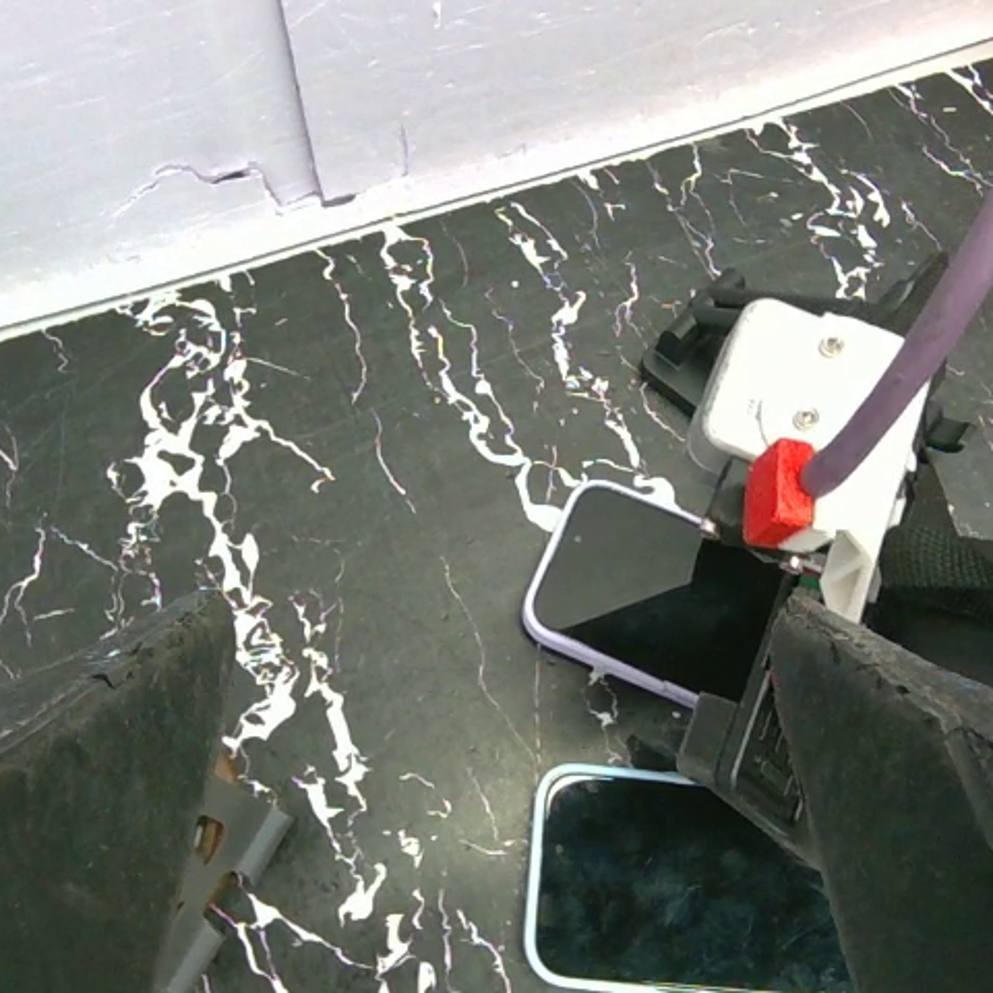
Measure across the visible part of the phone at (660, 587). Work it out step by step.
True size ≈ 7.5 cm
Opposite edges: (619, 678), (693, 516)
Apparent size = √((693 - 619)² + (678 - 516)²) = 178 px
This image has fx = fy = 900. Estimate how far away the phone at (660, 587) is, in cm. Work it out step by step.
Distance = focal length · true size / apparent size = 900 · 7.5 / 178 = 37.9 cm
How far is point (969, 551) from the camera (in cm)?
23.2
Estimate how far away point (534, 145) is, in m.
0.457
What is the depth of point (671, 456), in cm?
40.0
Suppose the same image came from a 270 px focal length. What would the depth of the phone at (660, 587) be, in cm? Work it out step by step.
Distance = focal length · true size / apparent size = 270 · 7.5 / 178 = 11.4 cm
